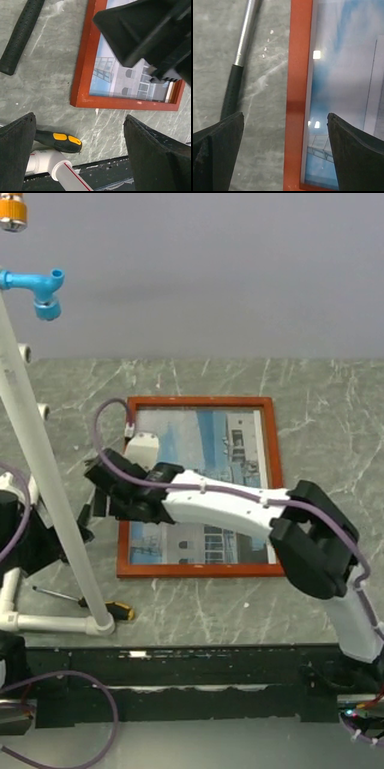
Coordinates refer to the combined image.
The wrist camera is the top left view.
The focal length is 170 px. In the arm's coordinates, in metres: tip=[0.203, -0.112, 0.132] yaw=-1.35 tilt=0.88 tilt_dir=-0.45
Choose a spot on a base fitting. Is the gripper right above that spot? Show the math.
Base fitting: pixel (54, 169)
Going straight down, the gripper lands at: (31, 91)
Gap right in the picture ~ 0.010 m
Gap up in the picture ~ -0.106 m
Picture right, in the arm's axes = (cos(yaw), sin(yaw)) = (cos(-1.35), sin(-1.35)) = (0.219, -0.976)
Picture up, in the arm's axes = (-sin(yaw), cos(yaw)) = (0.976, 0.219)
Move = gap right * picture right + gap up * picture up = 0.010 * (0.219, -0.976) + (-0.106) * (0.976, 0.219) = (-0.101, -0.033) m
Target = tip + move = (0.203, -0.112) + (-0.101, -0.033) = (0.102, -0.145) m
Distance to move = sqrt((-0.101)**2 + (-0.033)**2) = 0.106 m
Lined up (within 0.02 m)? 0.106 >= 0.02, so no
